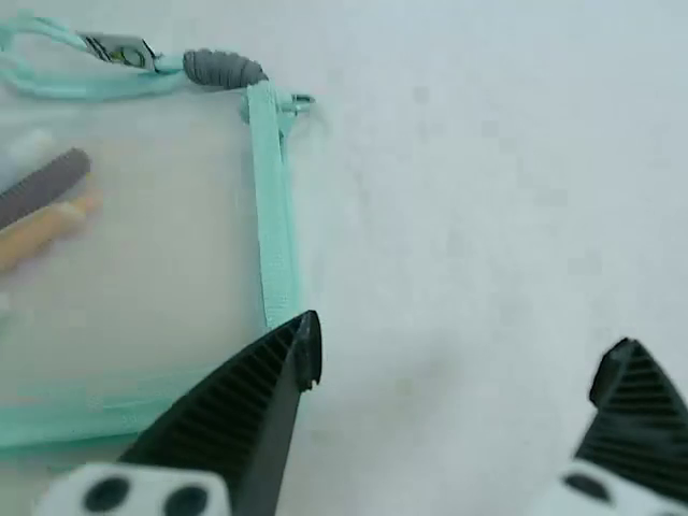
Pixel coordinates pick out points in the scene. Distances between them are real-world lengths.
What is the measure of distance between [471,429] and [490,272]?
0.206 ft

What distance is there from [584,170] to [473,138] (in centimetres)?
5.1

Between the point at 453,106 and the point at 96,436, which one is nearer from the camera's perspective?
the point at 96,436

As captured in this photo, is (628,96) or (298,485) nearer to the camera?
(298,485)

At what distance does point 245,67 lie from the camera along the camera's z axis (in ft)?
0.788

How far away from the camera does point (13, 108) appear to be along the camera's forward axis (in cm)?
25.3

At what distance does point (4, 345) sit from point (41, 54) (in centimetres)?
16.9

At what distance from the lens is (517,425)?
0.565 ft

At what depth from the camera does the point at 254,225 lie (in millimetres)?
215

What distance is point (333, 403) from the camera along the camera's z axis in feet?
0.583

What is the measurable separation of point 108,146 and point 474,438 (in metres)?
0.212

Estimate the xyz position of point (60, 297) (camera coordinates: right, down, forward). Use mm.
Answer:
(-124, 16, 204)

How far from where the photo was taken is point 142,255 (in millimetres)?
211

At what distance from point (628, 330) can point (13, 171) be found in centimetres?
27.6

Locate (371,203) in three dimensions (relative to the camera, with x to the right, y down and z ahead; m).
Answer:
(0.007, -0.025, 0.218)

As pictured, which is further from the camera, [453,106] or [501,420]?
[453,106]

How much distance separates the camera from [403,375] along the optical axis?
7.17 inches

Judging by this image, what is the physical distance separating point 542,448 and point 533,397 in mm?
17

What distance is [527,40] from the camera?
0.257 m

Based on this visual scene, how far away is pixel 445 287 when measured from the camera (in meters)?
0.197

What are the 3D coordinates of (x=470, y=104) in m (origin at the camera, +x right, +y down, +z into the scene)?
(0.056, -0.076, 0.240)
